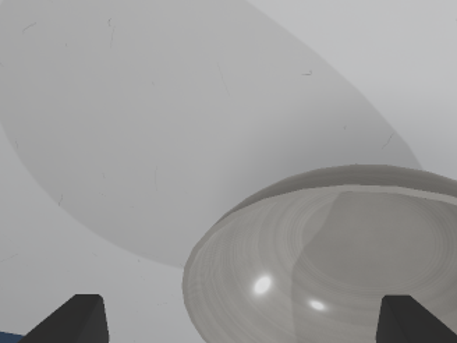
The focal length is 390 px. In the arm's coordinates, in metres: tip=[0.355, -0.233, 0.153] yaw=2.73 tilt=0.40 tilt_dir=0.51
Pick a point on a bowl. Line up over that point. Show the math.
Bowl: at (358, 248)
Spot straight below the gripper: (304, 112)
Offset right in the picture ≈ 0.045 m
Offset up in the picture ≈ -0.087 m
Picture right, in the arm's axes = (cos(yaw), sin(yaw)) = (cos(2.73), sin(2.73)) = (-0.916, 0.400)
Picture up, in the arm's axes = (-sin(yaw), cos(yaw)) = (-0.400, -0.916)
Move = offset right × picture right + offset up × picture up = 0.045 × (-0.916, 0.400) + (-0.087) × (-0.400, -0.916) = (-0.006, 0.098) m
Goal = tip + move = (0.355, -0.233) + (-0.006, 0.098) = (0.349, -0.135) m
Distance to move = √((-0.006)² + 0.098²) = 0.098 m
Lined up to begin with (within 0.02 m)? 0.098 ≥ 0.02, so no
